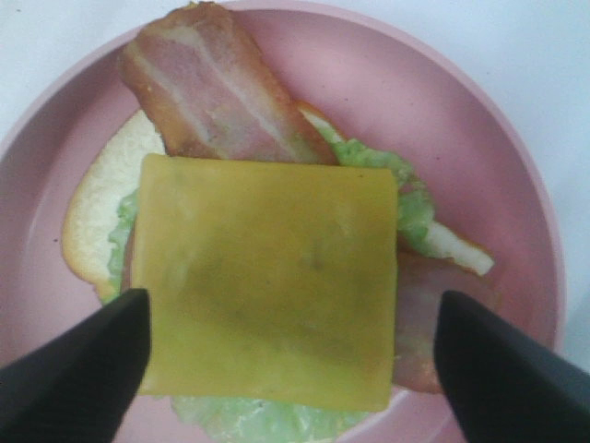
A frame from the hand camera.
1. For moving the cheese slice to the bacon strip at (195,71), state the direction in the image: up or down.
up
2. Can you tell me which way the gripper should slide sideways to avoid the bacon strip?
right
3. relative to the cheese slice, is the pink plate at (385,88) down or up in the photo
up
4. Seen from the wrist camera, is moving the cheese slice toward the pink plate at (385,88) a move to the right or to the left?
right
